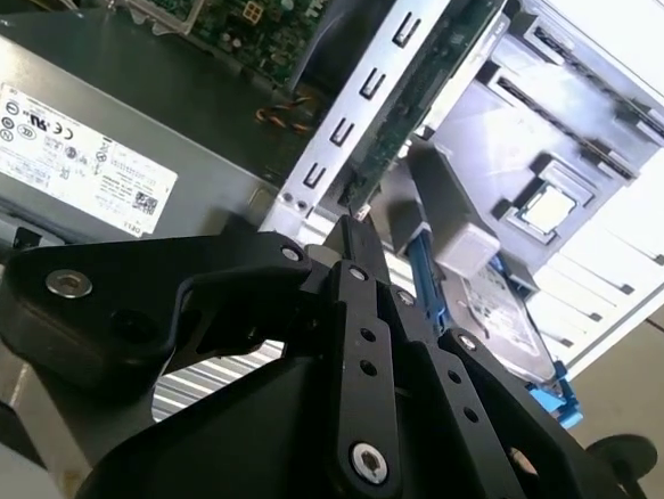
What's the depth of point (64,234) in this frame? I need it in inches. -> Somewhere near 8.9 in.
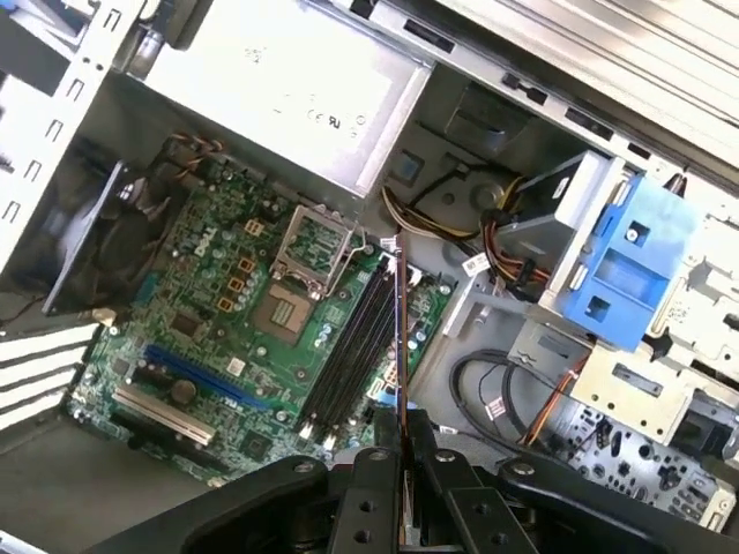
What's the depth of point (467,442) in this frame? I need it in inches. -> Somewhere near 15.3 in.
